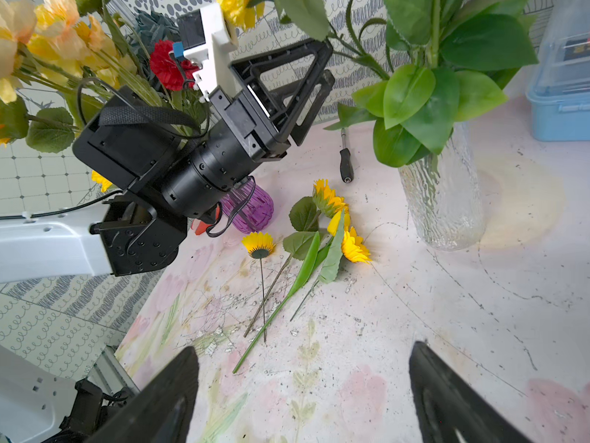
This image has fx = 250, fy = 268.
Estimate the camera's range to the black screwdriver at column 345, row 163. Give it in meters.
0.504
0.11 metres — is the spot at pixel column 588, row 78 closer than that to the camera?
nope
Could you estimate how far the spot at pixel column 344, row 402 is from the camera (meters)?
0.304
